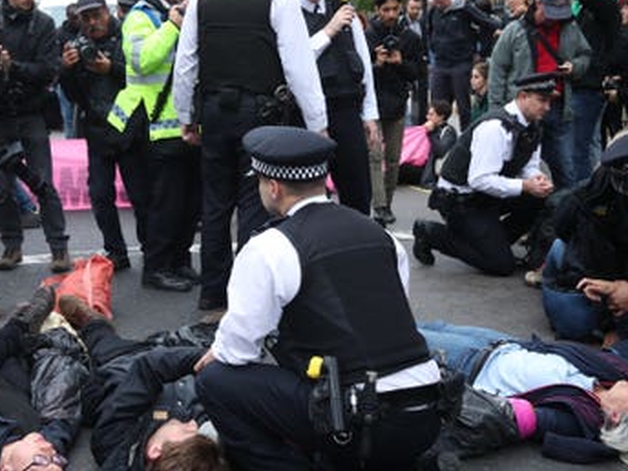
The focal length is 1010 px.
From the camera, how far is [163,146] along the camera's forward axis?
626cm

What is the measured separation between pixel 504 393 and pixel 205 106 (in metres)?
2.29

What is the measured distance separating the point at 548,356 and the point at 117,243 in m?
3.45

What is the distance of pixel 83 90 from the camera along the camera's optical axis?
268 inches

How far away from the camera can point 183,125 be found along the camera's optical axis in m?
5.90

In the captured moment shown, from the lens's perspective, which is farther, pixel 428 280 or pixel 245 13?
pixel 428 280

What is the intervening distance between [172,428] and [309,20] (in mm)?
3503

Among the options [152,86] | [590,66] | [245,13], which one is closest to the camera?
[245,13]

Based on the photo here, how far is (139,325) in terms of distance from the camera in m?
5.78

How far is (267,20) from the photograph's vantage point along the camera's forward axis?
17.8 ft

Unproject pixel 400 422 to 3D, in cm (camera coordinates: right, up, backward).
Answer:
(27, -59, -323)

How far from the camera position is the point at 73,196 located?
9298 millimetres

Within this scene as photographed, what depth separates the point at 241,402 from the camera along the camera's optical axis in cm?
342

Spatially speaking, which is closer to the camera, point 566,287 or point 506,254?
point 566,287

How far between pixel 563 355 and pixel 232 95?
2.20 metres

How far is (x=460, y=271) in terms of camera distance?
7.04 metres

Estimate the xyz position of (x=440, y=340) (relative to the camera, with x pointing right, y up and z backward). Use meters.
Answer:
(0.58, -0.49, -4.80)

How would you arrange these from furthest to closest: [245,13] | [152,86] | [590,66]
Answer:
[590,66] > [152,86] > [245,13]

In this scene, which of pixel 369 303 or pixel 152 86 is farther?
pixel 152 86

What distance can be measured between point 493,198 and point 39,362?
3444 millimetres

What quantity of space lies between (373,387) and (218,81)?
280 cm

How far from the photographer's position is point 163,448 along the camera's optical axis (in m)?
3.72

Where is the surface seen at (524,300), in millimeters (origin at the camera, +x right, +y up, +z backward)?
(1273, -395, -6338)
